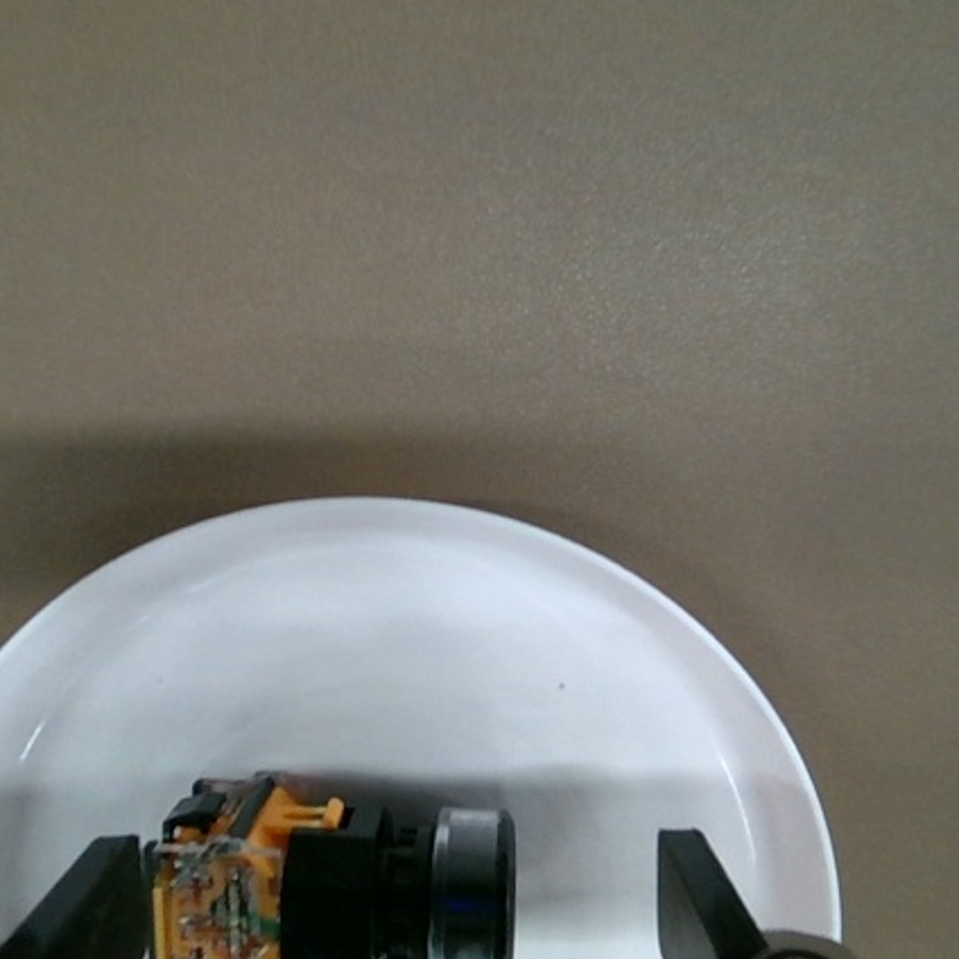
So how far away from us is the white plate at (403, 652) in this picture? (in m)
Roughly 0.177 meters from the viewpoint.
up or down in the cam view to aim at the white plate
In the picture, up.
